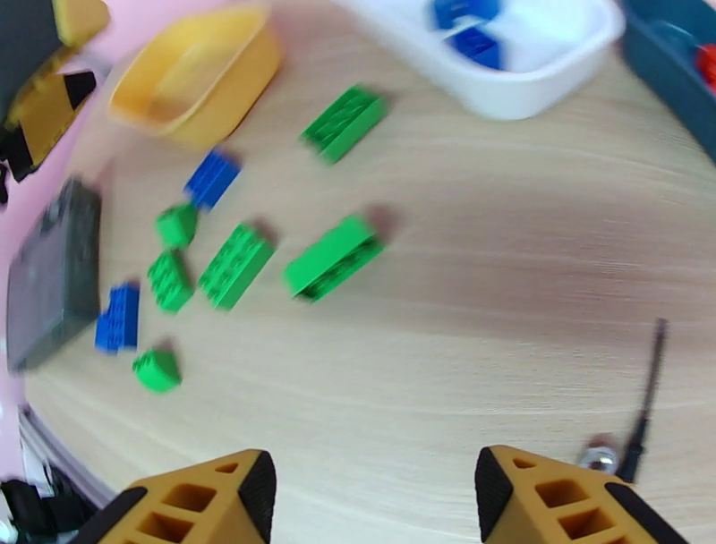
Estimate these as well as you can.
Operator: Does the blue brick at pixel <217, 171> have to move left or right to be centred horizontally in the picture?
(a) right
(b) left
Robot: a
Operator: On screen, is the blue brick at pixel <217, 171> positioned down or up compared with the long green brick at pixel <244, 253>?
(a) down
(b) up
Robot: b
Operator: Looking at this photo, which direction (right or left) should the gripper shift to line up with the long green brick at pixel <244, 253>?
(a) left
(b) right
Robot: a
